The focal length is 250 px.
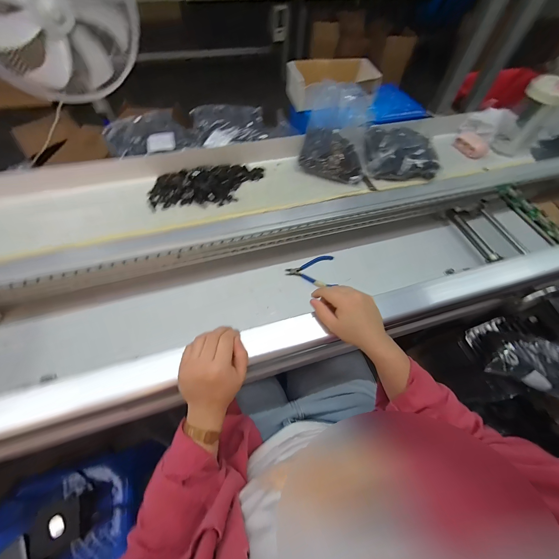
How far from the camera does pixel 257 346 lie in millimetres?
424

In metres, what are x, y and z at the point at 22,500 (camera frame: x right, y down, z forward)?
(-0.549, 0.472, 0.537)

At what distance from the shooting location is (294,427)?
1.305ft

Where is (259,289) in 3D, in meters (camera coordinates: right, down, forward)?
(-0.043, 0.022, 0.544)

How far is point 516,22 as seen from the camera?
2.255 ft

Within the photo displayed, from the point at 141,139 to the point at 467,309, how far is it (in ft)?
2.719

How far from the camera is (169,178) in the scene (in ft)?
1.737

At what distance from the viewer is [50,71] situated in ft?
2.272

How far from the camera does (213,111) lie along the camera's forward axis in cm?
60.3

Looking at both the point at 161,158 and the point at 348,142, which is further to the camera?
the point at 348,142

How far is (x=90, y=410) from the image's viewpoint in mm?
425

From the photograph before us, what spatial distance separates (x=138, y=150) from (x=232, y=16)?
7.810 ft

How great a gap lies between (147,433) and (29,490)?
240mm

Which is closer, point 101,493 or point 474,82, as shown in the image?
point 101,493

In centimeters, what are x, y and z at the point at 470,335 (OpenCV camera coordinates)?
(54.8, 15.9, 72.0)

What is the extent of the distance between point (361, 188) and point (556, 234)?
405mm

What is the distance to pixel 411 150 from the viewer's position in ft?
1.780

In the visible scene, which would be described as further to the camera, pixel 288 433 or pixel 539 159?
pixel 539 159

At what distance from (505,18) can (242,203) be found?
2.890ft

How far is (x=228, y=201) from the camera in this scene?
0.507m

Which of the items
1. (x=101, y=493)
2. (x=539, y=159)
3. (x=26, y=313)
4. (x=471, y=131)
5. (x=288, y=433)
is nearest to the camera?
(x=288, y=433)

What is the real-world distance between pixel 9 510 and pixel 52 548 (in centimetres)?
12.6

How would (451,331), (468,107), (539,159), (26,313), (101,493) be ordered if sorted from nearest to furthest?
(26,313) < (101,493) < (451,331) < (468,107) < (539,159)
